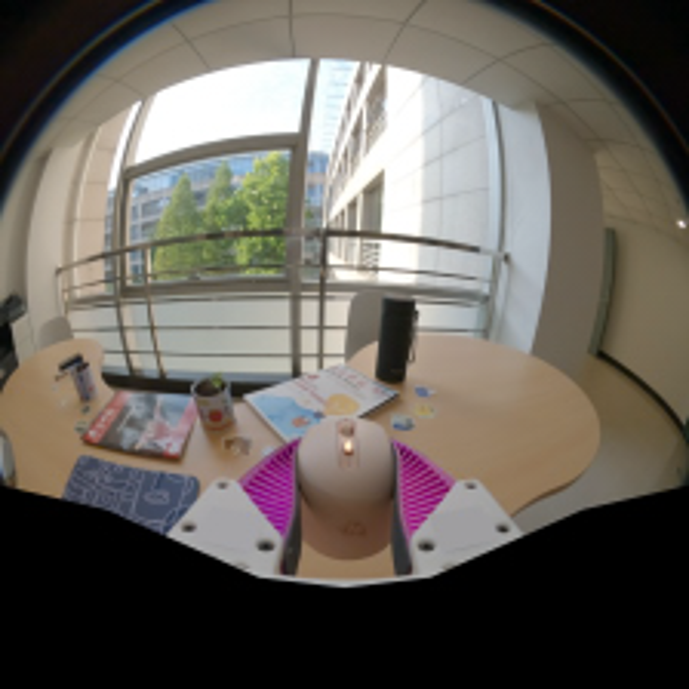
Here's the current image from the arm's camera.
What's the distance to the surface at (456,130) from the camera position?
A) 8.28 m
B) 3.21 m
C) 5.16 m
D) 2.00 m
D) 2.00 m

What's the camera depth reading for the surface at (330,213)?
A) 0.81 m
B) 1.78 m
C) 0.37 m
B) 1.78 m

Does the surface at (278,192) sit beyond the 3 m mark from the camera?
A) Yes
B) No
B) No

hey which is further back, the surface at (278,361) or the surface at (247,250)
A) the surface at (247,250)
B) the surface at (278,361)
B) the surface at (278,361)

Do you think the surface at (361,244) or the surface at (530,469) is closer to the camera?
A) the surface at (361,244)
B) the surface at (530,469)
B) the surface at (530,469)

